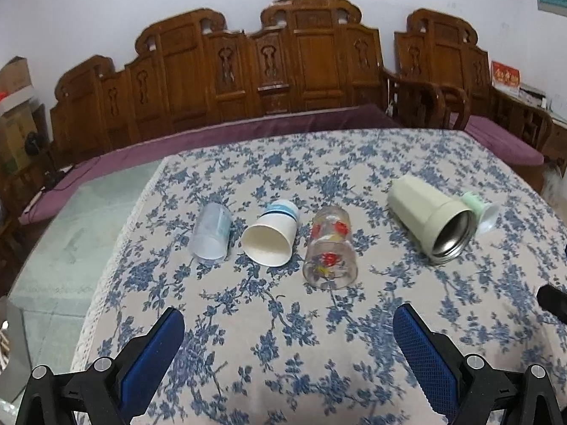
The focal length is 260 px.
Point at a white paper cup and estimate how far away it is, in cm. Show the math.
Position in the image: (269, 238)
Endpoints: (257, 218), (292, 251)
Size in the image = √((292 - 257)² + (251 - 218)²) = 48 px
True size ≈ 6.3 cm
Depth = focal length × true size / size in the image = 260 × 6.3 / 48 = 34.1 cm
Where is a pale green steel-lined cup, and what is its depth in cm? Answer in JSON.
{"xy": [432, 217], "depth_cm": 30.2}
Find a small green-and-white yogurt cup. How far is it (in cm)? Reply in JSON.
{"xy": [481, 213], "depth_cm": 33.6}
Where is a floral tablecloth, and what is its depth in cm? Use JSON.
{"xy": [273, 353], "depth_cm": 26.8}
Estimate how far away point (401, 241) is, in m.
0.373
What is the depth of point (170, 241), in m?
0.422
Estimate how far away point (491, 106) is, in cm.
114.3
